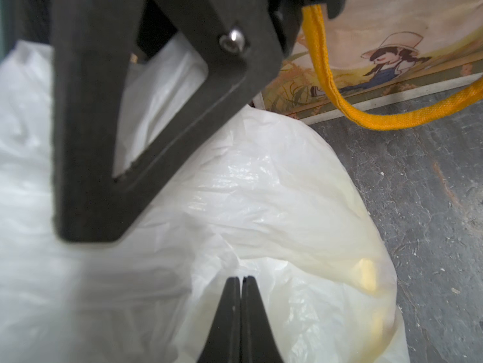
left/right distance from the fingertips to the bag @ <17, 272>
Report lengths in m. -> Lining my fingers up with the bag @ <17, 272> takes a sideways move of 0.059 m left.
The bag @ <17, 272>: does the gripper go up or down in its camera picture to point straight at it? -> As shown by the wrist cam, the gripper reaches the bag @ <17, 272> in aim by moving up.
